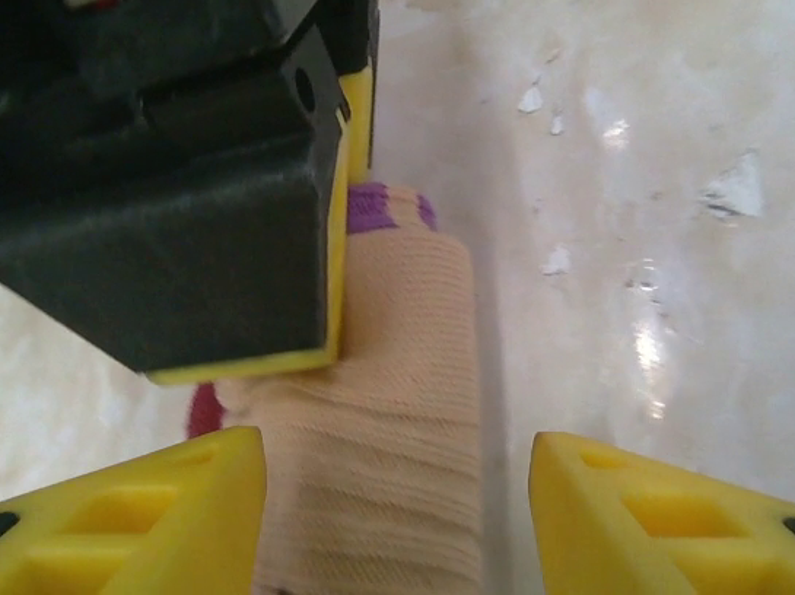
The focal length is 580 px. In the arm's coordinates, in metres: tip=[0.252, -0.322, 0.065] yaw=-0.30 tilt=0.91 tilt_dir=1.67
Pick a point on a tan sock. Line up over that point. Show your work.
Tan sock: at (387, 362)
Spot straight below the gripper: (438, 460)
Gap right in the image ≈ -0.009 m
Gap up in the image ≈ 0.018 m
Image right, in the arm's axes = (cos(yaw), sin(yaw)) = (cos(-0.30), sin(-0.30)) = (0.955, -0.296)
Image up, in the arm's axes = (-sin(yaw), cos(yaw)) = (0.296, 0.955)
Move = gap right · image right + gap up · image up = -0.009 · (0.955, -0.296) + 0.018 · (0.296, 0.955) = (-0.003, 0.020) m
Goal = tip + move = (0.252, -0.322) + (-0.003, 0.020) = (0.249, -0.302) m
Distance to move = √((-0.003)² + 0.020²) = 0.02022 m
Already lined up (within 0.02 m)? 0.02022 ≥ 0.02, so no
